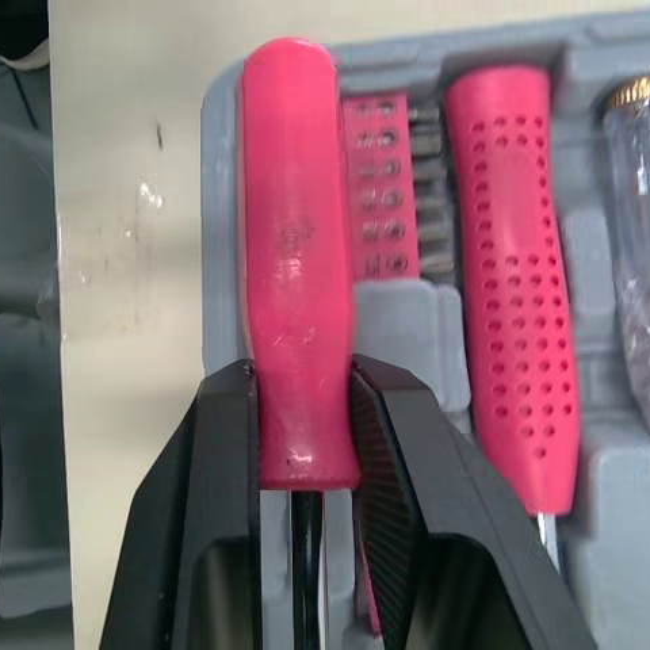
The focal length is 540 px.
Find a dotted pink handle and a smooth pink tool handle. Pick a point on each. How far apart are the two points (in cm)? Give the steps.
Dotted pink handle: at (501, 259), depth ≈ 12.0 cm
Smooth pink tool handle: at (297, 230), depth ≈ 9.5 cm
Gap across the image ≈ 4.9 cm
Depth gap = 12.0 - 9.5 = 2.5 cm
Straight-line distance = sqrt(gap across the image^2 + depth gap^2) = sqrt(4.9^2 + 2.5^2) = 5.5 cm
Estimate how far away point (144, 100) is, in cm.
16.0
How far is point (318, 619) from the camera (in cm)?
9.3
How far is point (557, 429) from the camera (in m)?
0.113
